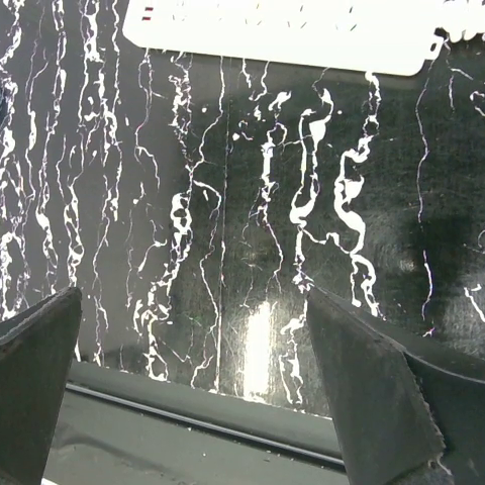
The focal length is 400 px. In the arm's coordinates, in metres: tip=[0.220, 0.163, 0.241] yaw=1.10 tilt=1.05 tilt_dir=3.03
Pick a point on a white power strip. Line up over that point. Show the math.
White power strip: pixel (378, 35)
Going straight down, the gripper lands at: (331, 284)
Error right in the picture ≈ 0.051 m
Error up in the picture ≈ 0.192 m
Picture right, in the arm's axes = (cos(yaw), sin(yaw)) = (cos(1.10), sin(1.10)) = (0.454, 0.891)
Picture up, in the arm's axes = (-sin(yaw), cos(yaw)) = (-0.891, 0.454)
Move = error right × picture right + error up × picture up = 0.051 × (0.454, 0.891) + 0.192 × (-0.891, 0.454) = (-0.148, 0.133) m
New position = tip + move = (0.220, 0.163) + (-0.148, 0.133) = (0.072, 0.296) m
Distance to move = √((-0.148)² + 0.133²) = 0.199 m
Lined up before moving (within 0.02 m)? 0.199 ≥ 0.02, so no
